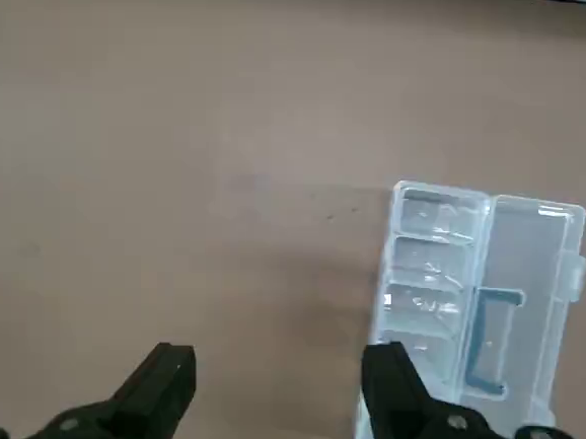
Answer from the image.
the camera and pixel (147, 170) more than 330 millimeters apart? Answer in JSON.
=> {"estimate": true}
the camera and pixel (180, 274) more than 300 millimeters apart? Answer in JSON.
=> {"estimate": true}
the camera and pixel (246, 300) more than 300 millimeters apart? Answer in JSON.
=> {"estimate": true}
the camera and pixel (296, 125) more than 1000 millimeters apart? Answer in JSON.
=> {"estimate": false}
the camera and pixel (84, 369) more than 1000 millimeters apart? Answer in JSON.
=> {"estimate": false}
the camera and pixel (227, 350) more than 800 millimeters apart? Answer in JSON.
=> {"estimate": false}
